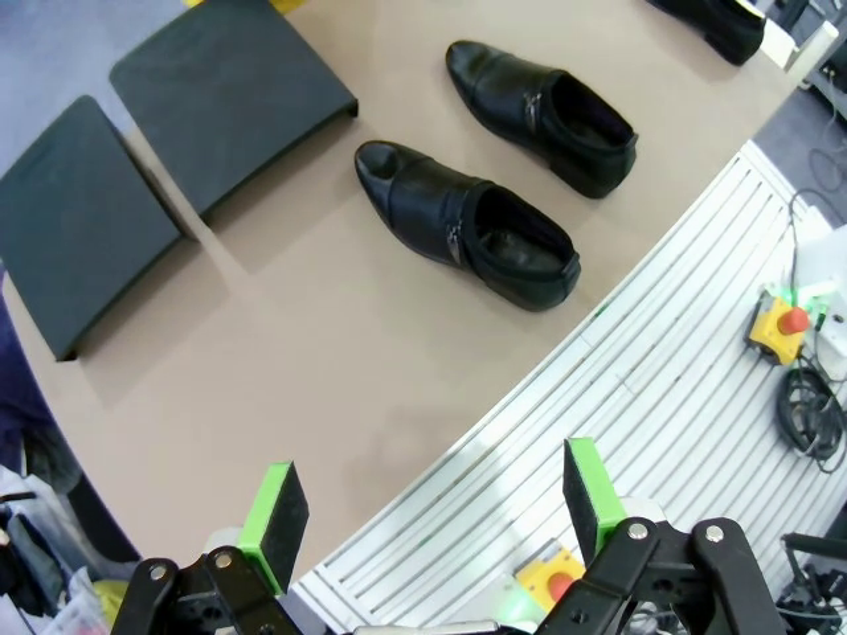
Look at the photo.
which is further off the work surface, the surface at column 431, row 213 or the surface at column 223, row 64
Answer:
The surface at column 223, row 64.
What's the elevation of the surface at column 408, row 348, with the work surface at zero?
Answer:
0.000 m.
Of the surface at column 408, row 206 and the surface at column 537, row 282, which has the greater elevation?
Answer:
The surface at column 537, row 282.
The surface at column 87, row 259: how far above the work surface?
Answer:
0.075 m.
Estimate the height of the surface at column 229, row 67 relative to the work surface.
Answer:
0.091 m.
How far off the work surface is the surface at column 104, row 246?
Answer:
0.074 m.
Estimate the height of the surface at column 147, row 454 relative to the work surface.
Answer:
0.000 m.
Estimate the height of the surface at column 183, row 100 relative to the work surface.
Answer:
0.091 m.
